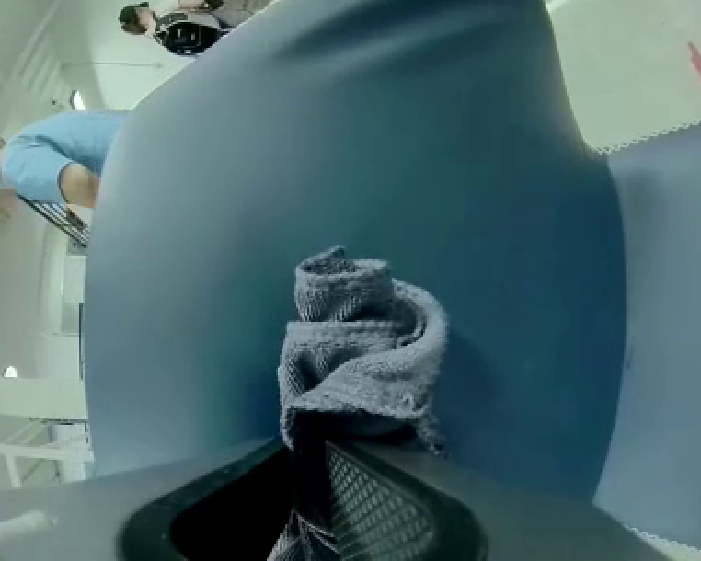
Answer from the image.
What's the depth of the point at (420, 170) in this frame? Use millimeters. Roughly 120 mm.
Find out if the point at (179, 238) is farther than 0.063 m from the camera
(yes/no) yes
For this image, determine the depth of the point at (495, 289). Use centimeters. 12.4 cm from the camera.
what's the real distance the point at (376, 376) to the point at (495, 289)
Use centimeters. approx 7.0 cm
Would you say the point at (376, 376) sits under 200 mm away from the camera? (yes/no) yes
